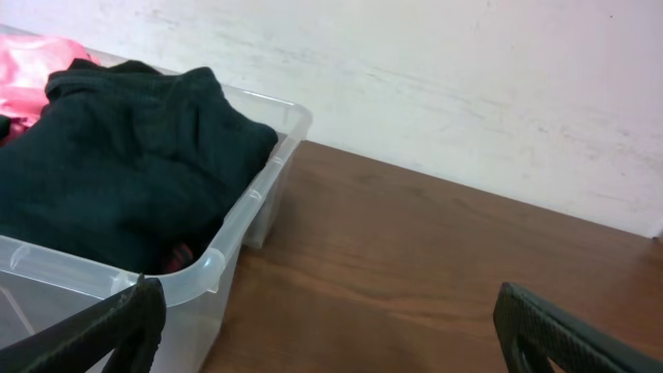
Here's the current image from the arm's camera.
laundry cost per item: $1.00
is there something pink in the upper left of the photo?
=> yes, there's a shiny pink piece of fabric there.
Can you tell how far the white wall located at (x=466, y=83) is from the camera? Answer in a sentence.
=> It's roughly 54.3 centimetres from the lens.
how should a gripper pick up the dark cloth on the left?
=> pinch a raised fold near the top and lift it slowly so it doesn't snag on anything.
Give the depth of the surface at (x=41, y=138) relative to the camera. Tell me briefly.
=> 19.7 centimetres or so.
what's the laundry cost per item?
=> $1.00
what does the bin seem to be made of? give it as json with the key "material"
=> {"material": "plastic"}
